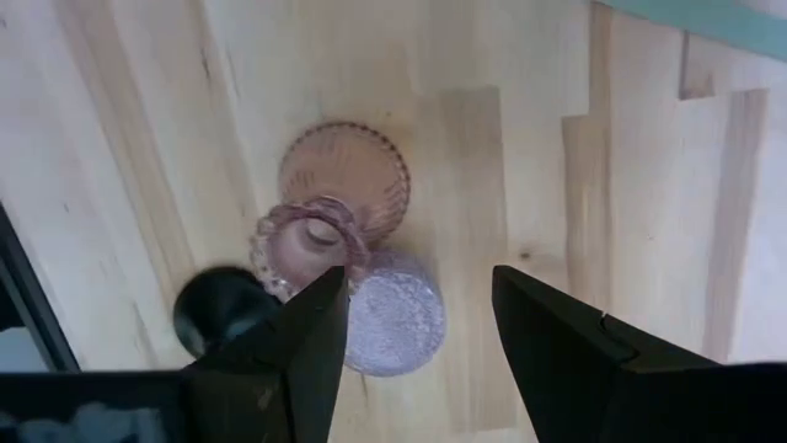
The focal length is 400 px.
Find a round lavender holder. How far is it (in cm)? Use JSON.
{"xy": [397, 311], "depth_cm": 20.1}
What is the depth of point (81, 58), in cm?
19.6
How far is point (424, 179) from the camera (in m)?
0.214
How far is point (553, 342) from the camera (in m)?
0.077
